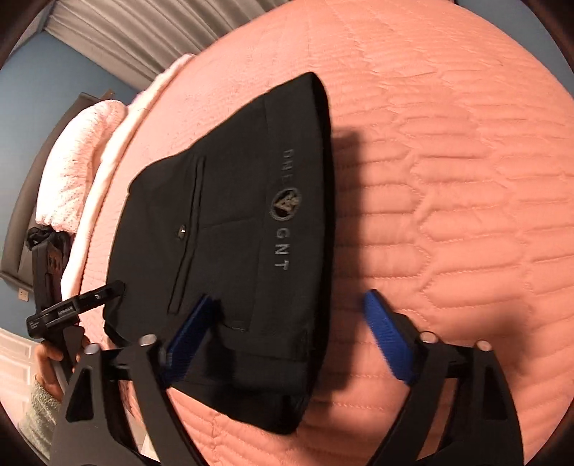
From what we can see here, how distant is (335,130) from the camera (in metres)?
0.15

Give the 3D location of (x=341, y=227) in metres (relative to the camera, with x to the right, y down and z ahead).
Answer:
(0.031, -0.005, 0.120)

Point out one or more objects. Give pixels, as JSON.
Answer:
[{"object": "pants", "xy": [233, 233]}]

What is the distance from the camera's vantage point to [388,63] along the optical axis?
0.15m

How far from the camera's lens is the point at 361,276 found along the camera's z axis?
105mm

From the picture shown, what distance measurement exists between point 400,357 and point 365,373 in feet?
0.10

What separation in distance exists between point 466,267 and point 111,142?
122.8 centimetres

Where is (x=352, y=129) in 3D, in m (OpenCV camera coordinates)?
(0.048, -0.076, 0.140)

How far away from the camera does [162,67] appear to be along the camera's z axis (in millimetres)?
1206

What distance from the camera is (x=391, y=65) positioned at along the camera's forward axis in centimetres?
14.4

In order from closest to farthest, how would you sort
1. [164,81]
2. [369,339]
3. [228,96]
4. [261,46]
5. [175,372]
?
[175,372] < [369,339] < [228,96] < [261,46] < [164,81]

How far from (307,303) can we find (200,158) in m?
0.15

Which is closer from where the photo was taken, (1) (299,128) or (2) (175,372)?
(2) (175,372)

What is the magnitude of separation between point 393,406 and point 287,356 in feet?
0.20

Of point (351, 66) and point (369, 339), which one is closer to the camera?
point (369, 339)

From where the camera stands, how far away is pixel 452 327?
0.07 metres

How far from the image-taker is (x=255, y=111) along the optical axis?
140 millimetres

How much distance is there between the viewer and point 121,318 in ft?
0.59
